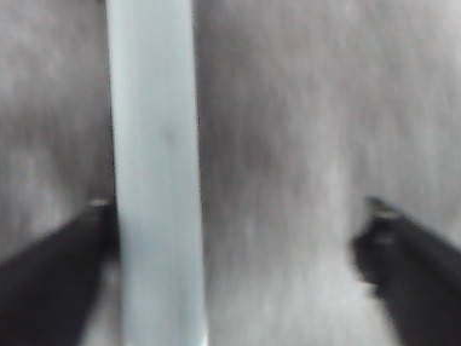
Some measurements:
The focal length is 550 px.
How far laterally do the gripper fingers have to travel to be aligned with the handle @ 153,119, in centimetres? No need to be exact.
left 2
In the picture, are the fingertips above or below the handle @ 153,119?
below
